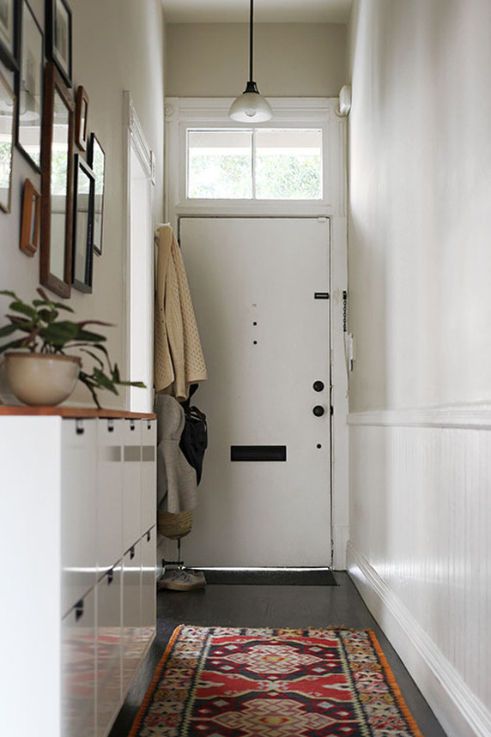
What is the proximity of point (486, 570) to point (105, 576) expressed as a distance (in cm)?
91

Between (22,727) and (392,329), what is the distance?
2.46m

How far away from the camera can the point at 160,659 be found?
11.2ft

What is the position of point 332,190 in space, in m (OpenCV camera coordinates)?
(0.51, -1.04, 5.59)

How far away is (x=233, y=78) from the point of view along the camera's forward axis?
221 inches

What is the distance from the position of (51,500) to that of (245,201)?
406 cm

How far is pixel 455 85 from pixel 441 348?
745 millimetres

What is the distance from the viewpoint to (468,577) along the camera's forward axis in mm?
2426

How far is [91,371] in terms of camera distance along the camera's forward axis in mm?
3105

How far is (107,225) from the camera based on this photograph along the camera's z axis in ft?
11.8

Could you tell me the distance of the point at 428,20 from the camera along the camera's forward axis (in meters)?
3.09

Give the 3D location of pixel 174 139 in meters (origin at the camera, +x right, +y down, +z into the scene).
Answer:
(-0.42, -1.35, 5.60)

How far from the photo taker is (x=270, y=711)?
282 cm

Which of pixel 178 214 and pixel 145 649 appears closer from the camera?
pixel 145 649

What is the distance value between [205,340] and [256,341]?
296 mm

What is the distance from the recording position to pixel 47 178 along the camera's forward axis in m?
2.47

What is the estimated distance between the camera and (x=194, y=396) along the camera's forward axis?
18.1ft

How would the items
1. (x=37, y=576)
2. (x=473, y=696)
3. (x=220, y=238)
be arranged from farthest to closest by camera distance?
(x=220, y=238), (x=473, y=696), (x=37, y=576)

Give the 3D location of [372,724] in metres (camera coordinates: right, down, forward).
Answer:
(0.36, 1.02, 2.67)

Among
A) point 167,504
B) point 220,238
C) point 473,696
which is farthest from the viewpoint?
point 220,238

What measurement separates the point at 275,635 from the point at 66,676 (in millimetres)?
2138

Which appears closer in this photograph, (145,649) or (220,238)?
(145,649)

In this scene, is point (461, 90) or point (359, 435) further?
point (359, 435)
